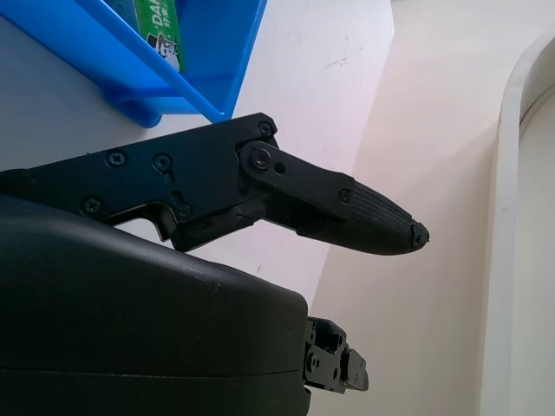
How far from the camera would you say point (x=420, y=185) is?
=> approx. 70.1 cm
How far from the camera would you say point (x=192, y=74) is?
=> approx. 22.9 cm
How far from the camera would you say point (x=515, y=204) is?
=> approx. 52.0 cm
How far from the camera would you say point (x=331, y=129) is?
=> approx. 51.3 cm
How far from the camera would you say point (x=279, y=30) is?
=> approx. 37.5 cm
